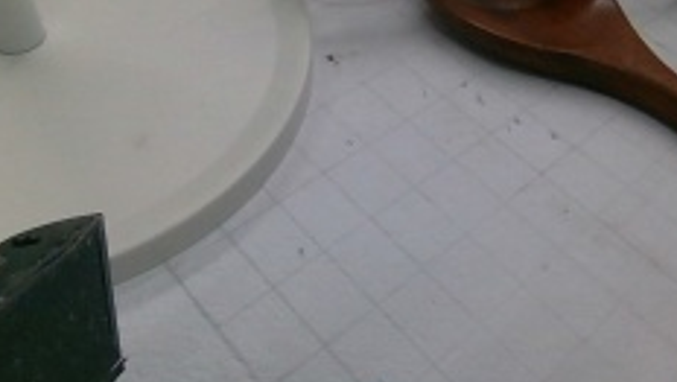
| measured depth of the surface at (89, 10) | 0.24 m. |
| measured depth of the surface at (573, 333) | 0.18 m. |
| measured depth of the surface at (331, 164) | 0.22 m. |
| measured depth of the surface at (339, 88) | 0.24 m. |
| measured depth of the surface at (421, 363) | 0.18 m. |
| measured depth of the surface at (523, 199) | 0.21 m. |
